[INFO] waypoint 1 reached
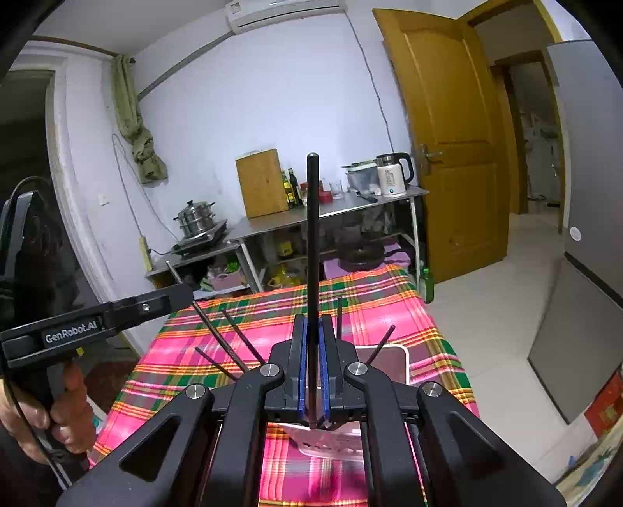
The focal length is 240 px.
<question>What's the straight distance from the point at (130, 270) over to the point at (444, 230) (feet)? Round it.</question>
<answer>~7 feet</answer>
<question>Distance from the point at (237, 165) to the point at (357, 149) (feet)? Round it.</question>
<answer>~3 feet</answer>
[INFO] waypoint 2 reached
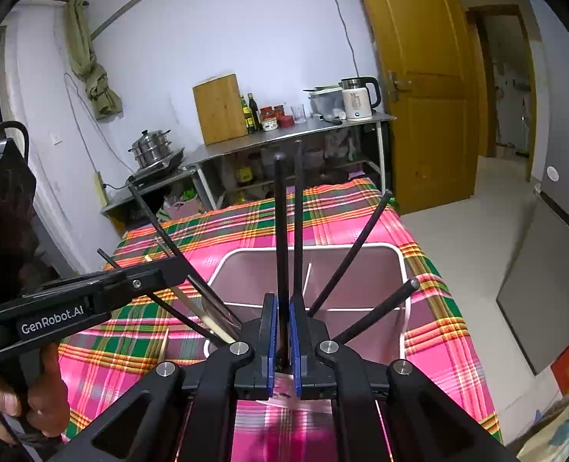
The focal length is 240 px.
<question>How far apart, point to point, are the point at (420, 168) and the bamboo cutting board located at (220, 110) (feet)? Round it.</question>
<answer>~4 feet</answer>
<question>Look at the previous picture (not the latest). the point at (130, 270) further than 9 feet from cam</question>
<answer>no</answer>
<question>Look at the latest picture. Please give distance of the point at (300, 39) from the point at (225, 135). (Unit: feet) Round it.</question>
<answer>~3 feet</answer>
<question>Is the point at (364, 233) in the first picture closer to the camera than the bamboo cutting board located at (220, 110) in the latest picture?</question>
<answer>no</answer>
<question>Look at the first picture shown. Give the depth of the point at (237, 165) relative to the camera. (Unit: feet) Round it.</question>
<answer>~5 feet</answer>
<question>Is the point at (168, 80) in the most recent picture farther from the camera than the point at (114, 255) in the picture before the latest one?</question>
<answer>yes</answer>
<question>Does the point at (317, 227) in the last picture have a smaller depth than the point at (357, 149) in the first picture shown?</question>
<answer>yes</answer>
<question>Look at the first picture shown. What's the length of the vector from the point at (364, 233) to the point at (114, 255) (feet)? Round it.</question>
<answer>~5 feet</answer>
